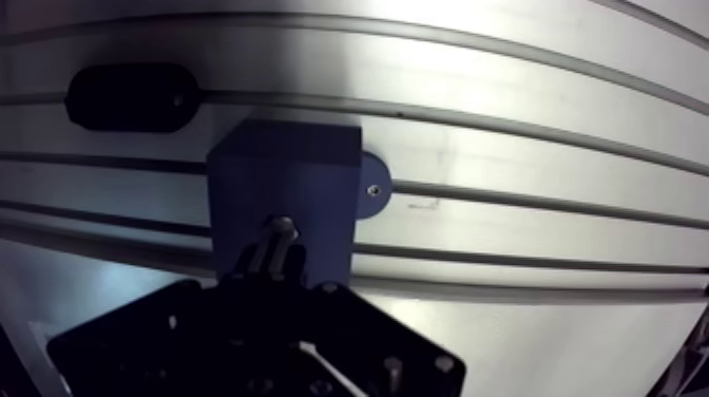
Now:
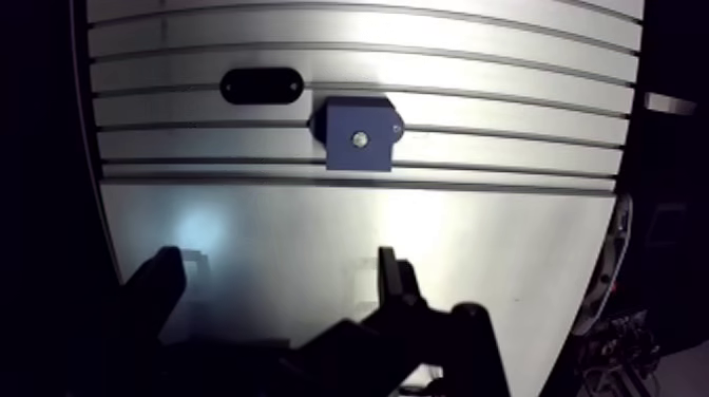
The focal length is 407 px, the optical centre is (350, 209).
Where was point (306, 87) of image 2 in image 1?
[205, 100]
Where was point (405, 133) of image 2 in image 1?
[393, 198]
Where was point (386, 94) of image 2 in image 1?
[360, 120]
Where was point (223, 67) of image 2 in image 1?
[73, 62]
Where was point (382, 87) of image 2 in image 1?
[353, 105]
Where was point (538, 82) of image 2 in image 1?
[641, 119]
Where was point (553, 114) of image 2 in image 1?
[653, 175]
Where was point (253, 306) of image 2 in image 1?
out of view
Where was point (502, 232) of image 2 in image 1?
[539, 355]
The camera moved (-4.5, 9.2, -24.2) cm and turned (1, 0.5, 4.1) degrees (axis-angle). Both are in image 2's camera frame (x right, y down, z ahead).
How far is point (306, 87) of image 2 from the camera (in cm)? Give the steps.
In image 1: (205, 100)
Lens distortion: too large to triangulate
Estimated depth ≈ 48.4 cm
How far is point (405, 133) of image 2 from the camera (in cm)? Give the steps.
In image 1: (393, 198)
Lens distortion: small
With the camera's turn undone = (393, 198) rotated by (-1, -0.5, -4.1) degrees = (389, 202)
Parallax in y = 202 − 133 = 69 px
Pixels from centre = 202 − 209 = -7 px
Depth = (focal length × move down − pixels from centre × move ahead) ÷ parallax = (407 × 9.2 − (-7) × (-24.2)) ÷ 69 = (3744.4 − 169.4) ÷ 69 = 3575 ÷ 69 = 51.8 cm
